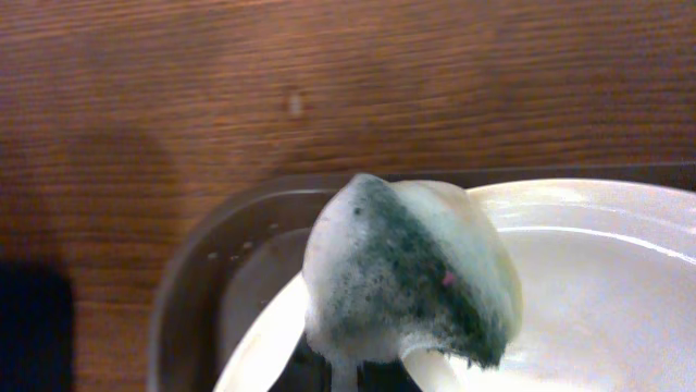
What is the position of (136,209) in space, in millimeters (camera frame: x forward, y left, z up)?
(130, 79, -5)

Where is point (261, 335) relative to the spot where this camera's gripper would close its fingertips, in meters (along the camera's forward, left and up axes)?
(0.006, 0.024, -0.006)

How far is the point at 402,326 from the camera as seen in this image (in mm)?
72

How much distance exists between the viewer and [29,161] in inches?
5.51

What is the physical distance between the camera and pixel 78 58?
140mm

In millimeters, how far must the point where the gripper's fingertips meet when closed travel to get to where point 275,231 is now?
38

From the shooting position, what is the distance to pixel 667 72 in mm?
102

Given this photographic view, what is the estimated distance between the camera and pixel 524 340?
97mm

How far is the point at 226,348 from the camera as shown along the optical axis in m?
0.12

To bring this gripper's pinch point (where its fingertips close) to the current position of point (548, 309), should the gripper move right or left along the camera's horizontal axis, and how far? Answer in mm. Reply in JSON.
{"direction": "right", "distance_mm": 55}

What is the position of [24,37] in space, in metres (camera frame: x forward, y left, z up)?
(0.145, 0.135, 0.066)

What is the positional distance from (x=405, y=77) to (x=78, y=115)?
0.13 meters

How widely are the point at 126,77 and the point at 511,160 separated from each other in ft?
0.47

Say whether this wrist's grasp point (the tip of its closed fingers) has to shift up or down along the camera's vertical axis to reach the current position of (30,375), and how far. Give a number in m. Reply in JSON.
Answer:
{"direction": "down", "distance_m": 0.030}

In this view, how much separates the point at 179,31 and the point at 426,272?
0.13 metres

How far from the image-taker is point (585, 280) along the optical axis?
9.3cm

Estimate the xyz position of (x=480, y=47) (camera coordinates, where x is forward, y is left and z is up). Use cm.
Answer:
(11.2, -4.2, 4.8)

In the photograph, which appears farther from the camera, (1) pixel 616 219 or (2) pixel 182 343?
(2) pixel 182 343

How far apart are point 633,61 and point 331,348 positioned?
0.387 ft

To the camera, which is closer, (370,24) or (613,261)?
(613,261)

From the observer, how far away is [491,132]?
0.360 ft

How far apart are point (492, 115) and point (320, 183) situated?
5.8cm

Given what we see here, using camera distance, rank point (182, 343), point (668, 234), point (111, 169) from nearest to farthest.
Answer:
point (668, 234) < point (182, 343) < point (111, 169)

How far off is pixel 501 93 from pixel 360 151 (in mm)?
48

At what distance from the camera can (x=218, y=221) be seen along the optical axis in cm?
11.5

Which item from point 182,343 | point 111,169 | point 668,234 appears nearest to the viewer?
point 668,234
